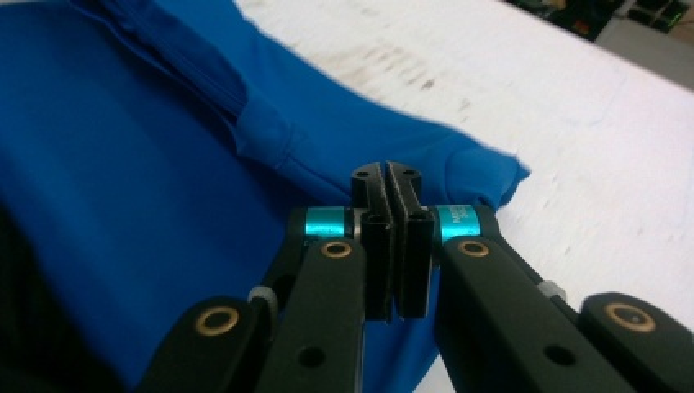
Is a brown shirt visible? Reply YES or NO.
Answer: NO
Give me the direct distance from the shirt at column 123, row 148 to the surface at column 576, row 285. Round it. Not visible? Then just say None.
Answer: 23 cm
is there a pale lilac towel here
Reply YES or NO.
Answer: NO
